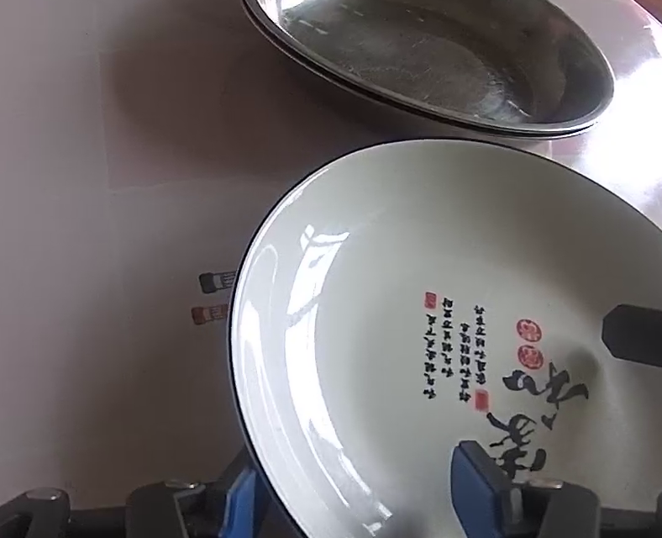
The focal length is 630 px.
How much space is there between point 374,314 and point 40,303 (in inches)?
4.23

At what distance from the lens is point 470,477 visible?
12.3cm

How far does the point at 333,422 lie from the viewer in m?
0.166

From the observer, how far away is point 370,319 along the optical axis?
19.0 centimetres

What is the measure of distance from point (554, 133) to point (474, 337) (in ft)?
0.344

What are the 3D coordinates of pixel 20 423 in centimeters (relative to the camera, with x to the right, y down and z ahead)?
(-9.0, 4.3, 16.1)

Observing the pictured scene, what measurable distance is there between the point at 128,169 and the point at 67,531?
172mm

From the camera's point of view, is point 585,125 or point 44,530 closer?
point 44,530

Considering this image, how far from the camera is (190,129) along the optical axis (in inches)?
10.00

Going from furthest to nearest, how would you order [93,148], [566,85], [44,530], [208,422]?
[566,85], [93,148], [208,422], [44,530]

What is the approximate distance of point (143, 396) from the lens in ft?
0.578

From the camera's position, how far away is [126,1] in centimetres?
31.2

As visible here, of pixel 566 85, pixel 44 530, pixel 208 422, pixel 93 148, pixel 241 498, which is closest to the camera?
pixel 44 530

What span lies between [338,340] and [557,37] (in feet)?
0.826

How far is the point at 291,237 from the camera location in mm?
181

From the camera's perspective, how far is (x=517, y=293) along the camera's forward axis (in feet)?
0.690

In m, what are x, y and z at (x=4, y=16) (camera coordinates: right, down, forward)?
(-0.177, -0.139, 0.287)

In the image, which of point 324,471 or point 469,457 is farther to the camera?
point 324,471

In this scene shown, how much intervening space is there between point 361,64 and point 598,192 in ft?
0.458

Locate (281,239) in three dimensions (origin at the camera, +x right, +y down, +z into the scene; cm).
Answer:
(-1.4, -0.8, 17.7)

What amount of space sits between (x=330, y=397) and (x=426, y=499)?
39 millimetres

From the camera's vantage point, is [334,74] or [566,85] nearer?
[334,74]

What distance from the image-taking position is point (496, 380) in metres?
0.189
